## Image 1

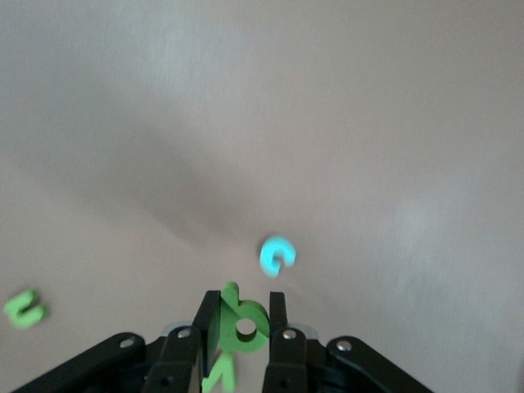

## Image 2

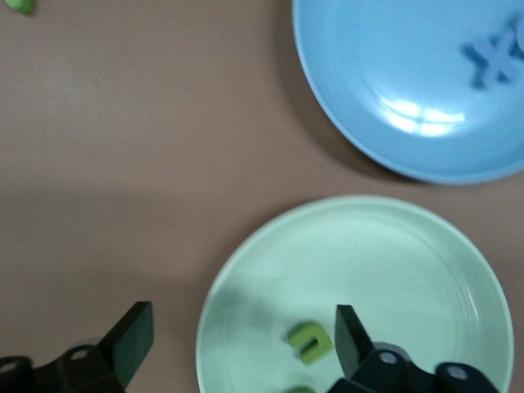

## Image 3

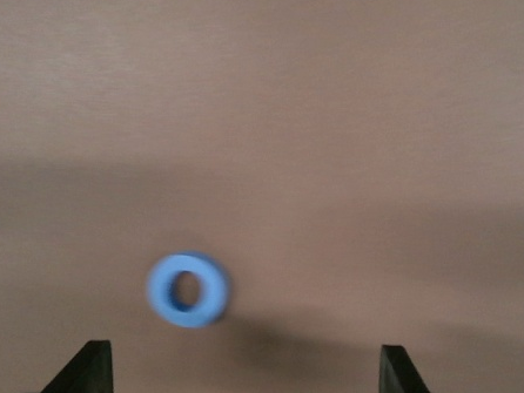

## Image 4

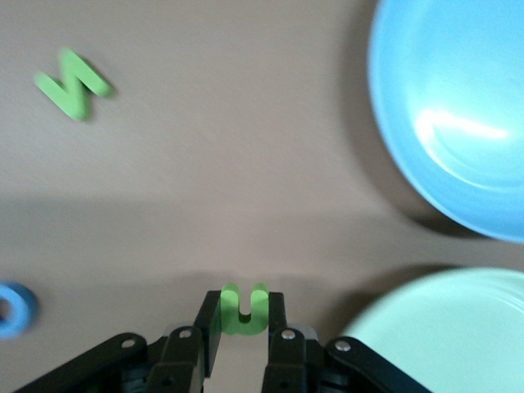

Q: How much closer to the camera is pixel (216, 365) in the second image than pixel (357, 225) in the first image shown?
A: 0.033 metres.
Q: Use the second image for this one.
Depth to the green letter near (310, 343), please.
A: 0.212 metres.
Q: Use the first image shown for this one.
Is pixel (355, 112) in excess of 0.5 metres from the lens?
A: Nope.
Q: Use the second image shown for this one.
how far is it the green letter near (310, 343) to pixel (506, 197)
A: 0.168 metres.
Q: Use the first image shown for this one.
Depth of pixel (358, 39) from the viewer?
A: 0.211 metres.
